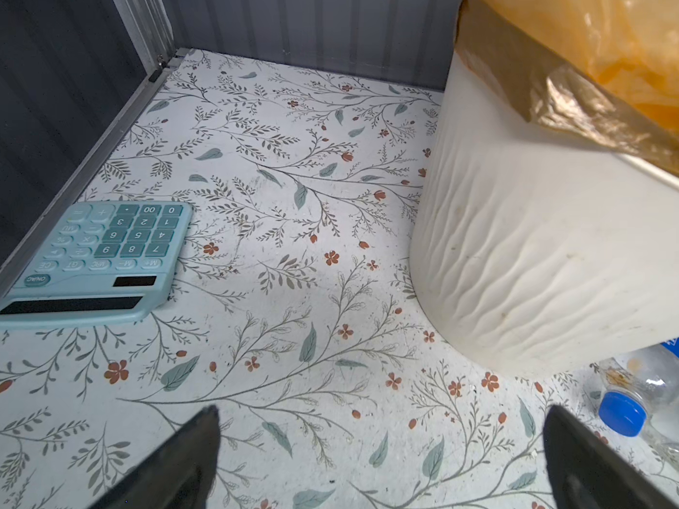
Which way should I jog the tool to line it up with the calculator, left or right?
left
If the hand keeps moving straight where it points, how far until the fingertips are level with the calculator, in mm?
Estimated 189 millimeters.
